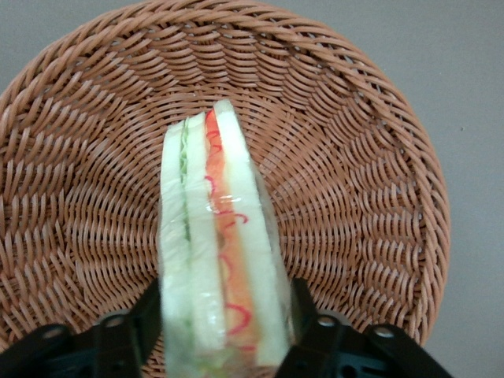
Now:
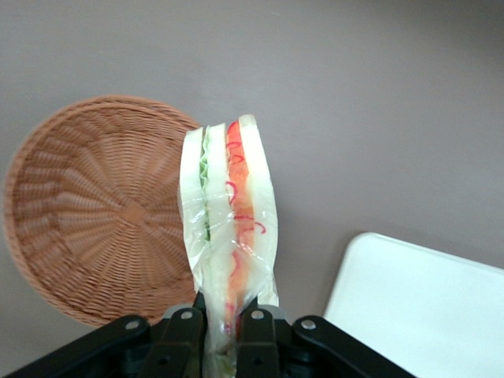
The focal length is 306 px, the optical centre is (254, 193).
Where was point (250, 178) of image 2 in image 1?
moved
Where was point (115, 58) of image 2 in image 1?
out of view
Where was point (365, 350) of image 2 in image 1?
on the gripper
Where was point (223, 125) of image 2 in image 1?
moved
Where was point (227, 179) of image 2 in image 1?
moved
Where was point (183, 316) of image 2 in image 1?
on the gripper
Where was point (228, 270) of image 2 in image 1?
moved
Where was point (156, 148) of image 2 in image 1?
[267, 127]
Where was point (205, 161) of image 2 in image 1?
moved
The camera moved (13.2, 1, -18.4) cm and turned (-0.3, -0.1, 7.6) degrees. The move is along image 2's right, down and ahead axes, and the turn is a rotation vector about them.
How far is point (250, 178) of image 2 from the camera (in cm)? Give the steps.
In image 1: it moved, so can't triangulate
Estimated depth ≈ 16.0 cm
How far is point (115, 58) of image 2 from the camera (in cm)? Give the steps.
In image 1: out of view, so can't triangulate
Estimated depth ≈ 39.8 cm
